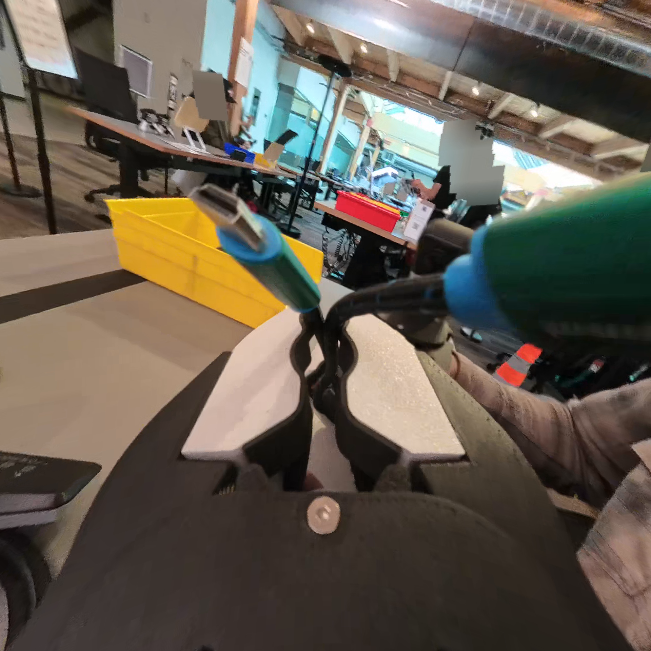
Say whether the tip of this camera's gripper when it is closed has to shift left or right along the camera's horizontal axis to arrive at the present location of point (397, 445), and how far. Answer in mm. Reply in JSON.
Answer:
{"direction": "right", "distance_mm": 17}

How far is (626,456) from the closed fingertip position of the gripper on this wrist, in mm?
356

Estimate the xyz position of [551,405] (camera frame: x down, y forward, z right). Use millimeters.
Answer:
(96, 328, 272)

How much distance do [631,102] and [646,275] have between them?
497.7 centimetres

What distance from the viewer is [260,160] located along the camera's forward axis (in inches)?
133.07

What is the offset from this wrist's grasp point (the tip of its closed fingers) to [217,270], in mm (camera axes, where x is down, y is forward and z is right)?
(-68, 246, -155)

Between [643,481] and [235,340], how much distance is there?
0.43 metres

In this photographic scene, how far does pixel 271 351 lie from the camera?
0.09m

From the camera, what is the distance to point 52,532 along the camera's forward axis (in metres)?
0.17

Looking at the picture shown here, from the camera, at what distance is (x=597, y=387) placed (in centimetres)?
204.5

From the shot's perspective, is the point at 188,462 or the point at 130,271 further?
the point at 130,271

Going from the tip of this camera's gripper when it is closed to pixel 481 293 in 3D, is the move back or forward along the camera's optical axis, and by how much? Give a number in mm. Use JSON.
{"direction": "back", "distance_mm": 91}

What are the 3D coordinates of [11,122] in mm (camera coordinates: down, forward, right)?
(-2739, 3693, -4247)

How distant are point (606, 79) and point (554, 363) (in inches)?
129.90

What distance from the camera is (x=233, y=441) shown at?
0.214 feet

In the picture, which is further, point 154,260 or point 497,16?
point 497,16

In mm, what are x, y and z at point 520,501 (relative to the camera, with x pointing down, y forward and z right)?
(35, 54, 39)

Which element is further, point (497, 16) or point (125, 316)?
point (497, 16)

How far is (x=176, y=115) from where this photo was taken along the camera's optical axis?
2059 mm

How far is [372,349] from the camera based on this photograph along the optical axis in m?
0.09

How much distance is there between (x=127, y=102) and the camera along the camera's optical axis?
2356 millimetres

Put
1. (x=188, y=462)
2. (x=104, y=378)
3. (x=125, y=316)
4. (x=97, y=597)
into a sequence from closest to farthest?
(x=97, y=597)
(x=188, y=462)
(x=104, y=378)
(x=125, y=316)

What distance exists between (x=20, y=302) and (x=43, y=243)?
17.4 centimetres

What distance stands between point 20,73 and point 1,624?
313.85 inches

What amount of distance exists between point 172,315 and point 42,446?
0.21m

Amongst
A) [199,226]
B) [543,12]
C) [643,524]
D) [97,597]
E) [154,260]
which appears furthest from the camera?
[543,12]

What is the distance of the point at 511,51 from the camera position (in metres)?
3.01
